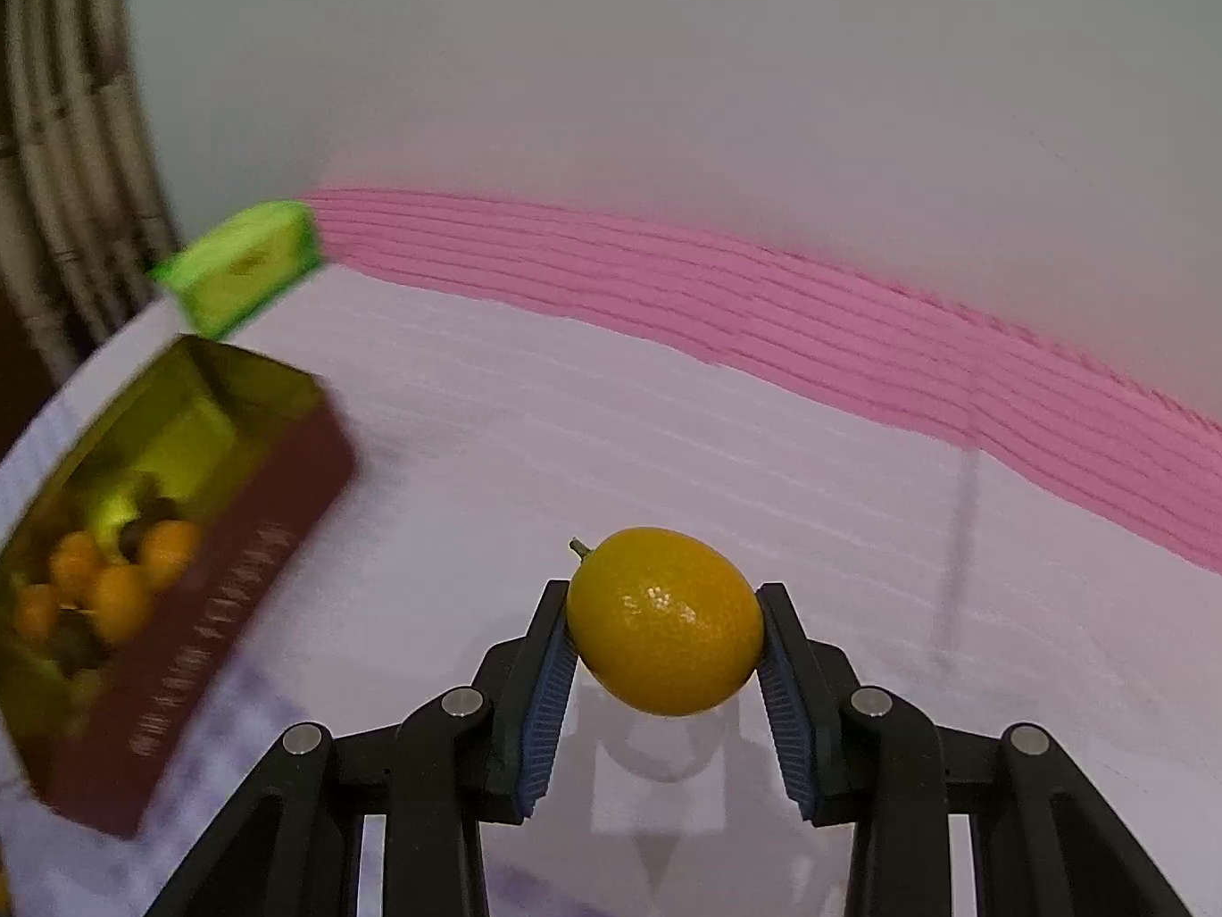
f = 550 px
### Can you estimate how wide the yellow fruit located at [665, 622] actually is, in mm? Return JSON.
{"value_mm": 38}

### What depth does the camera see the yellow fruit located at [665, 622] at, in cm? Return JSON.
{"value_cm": 9.5}

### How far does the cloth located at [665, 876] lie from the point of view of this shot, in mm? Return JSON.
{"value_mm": 131}

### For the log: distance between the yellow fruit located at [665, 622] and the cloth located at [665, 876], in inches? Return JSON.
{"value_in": 4.1}

